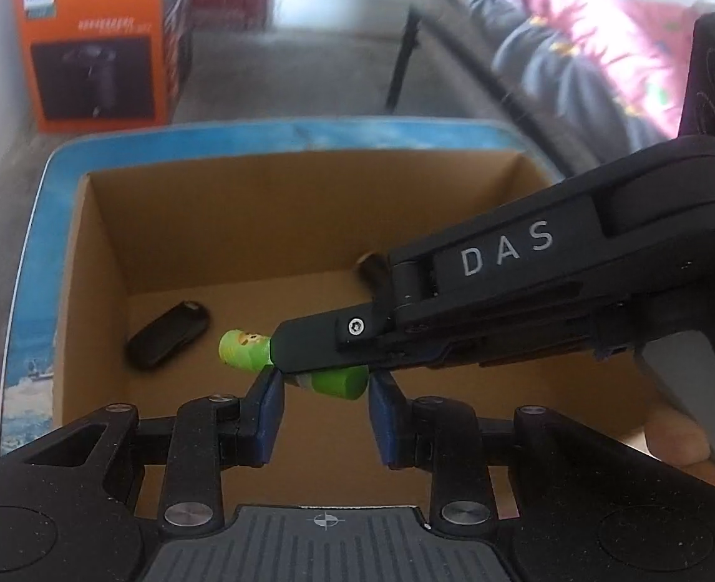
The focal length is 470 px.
From this vantage point, how far off is the open cardboard box at pixel (101, 245)?
9.7 inches.

Depth of the orange carton at pixel (96, 44) from the viewer?
36.5 inches.

Hey, which is nearer the camera, the spot at (47, 508) or the spot at (648, 86)?
The spot at (47, 508).

